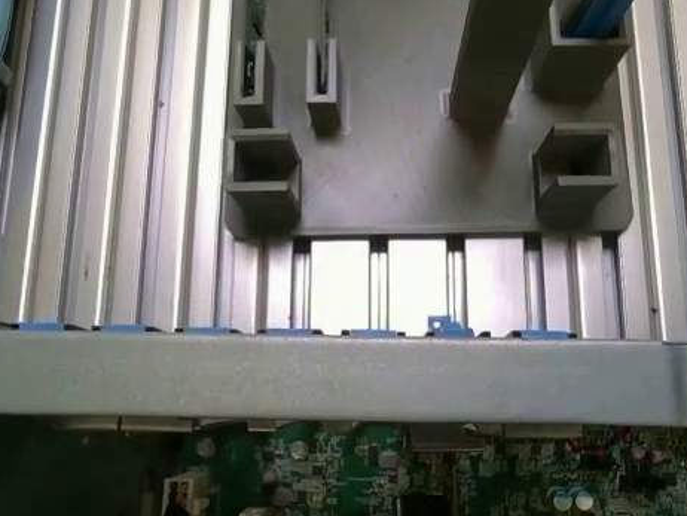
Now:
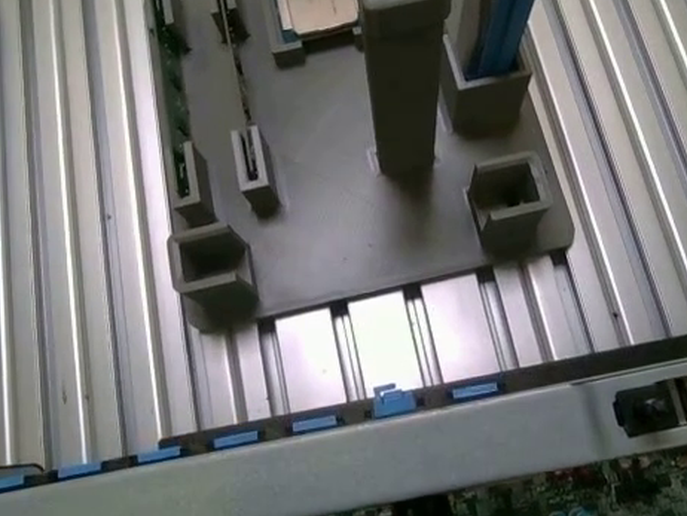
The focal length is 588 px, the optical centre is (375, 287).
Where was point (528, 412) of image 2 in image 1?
[611, 361]
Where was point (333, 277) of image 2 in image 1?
[380, 211]
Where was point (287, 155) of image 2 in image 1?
[357, 78]
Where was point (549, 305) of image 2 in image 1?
[590, 287]
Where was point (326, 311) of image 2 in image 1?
[365, 244]
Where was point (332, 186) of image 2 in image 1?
[396, 119]
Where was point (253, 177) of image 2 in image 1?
[322, 91]
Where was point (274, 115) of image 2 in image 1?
[353, 33]
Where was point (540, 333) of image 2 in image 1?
[575, 313]
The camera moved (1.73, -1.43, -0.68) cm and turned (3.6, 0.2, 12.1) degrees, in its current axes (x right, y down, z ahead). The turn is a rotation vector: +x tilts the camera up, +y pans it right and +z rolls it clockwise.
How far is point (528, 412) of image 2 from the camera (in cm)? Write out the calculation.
In image 1: (611, 361)
Lens distortion: small
With the camera's turn undone = (611, 361) rotated by (-3.6, -0.2, -12.1) degrees = (625, 347)
Parallax in x = 625 - 528 = 97 px
Pixels from centre = 625 - 375 = 250 px
Depth = (focal length × move right - pixels from centre × move ahead) / parallax = (588 × 1.73 - 250 × (-0.68)) / 97 = (1017.24 - (-170)) / 97 = 1187.24 / 97 = 12.2 cm
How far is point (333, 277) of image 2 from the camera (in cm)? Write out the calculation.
In image 1: (380, 211)
Lens distortion: small
With the camera's turn undone = (380, 211) rotated by (-3.6, -0.2, -12.1) degrees = (366, 249)
Parallax in x = 366 - 333 = 33 px
Pixels from centre = 366 - 375 = -9 px
Depth = (focal length × move right - pixels from centre × move ahead) / parallax = (588 × 1.73 - (-9) × (-0.68)) / 33 = (1017.24 - 6.12) / 33 = 1011.12 / 33 = 30.6 cm
